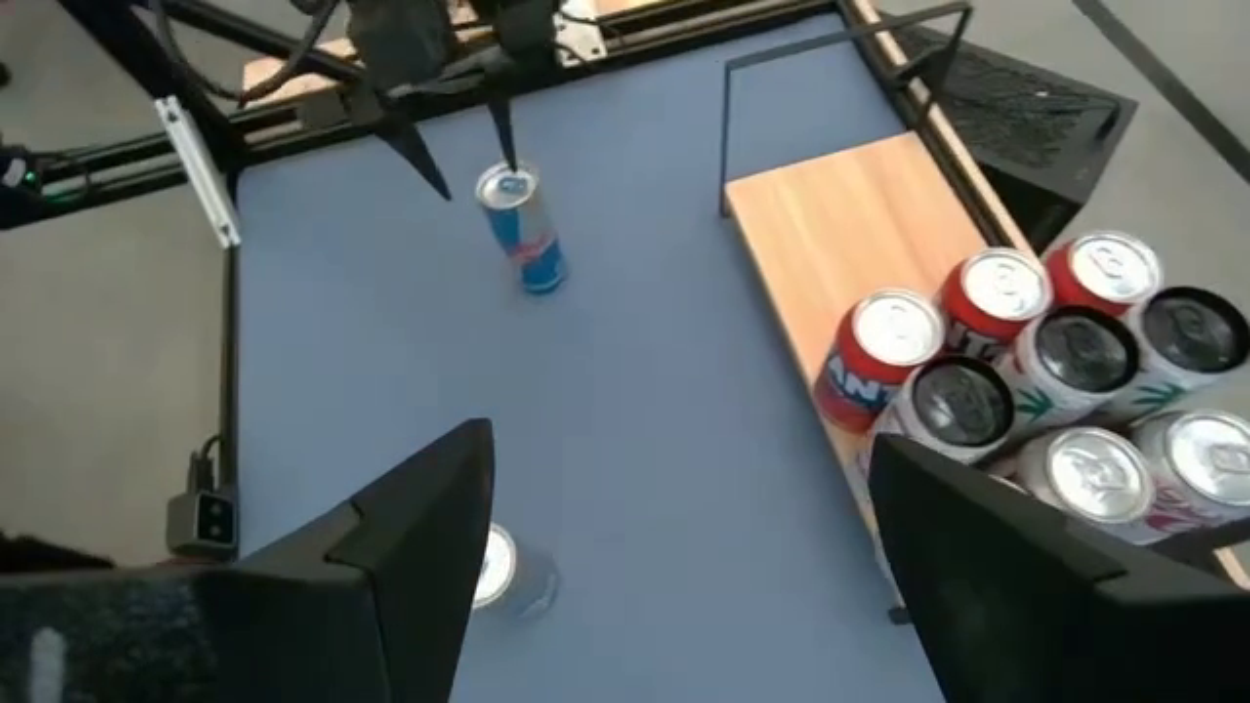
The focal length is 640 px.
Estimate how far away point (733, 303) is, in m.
0.632
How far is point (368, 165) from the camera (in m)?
0.770
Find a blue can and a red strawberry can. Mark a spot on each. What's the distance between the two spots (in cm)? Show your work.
Blue can: at (510, 198), depth ≈ 51.9 cm
Red strawberry can: at (1104, 266), depth ≈ 38.2 cm
Gap in the image plane ≈ 39.2 cm
Depth gap = 51.9 - 38.2 = 13.7 cm
Distance = √(gap in the image plane² + depth gap²) = √(39.2² + 13.7²) = 41.5 cm
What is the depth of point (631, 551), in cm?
53.1
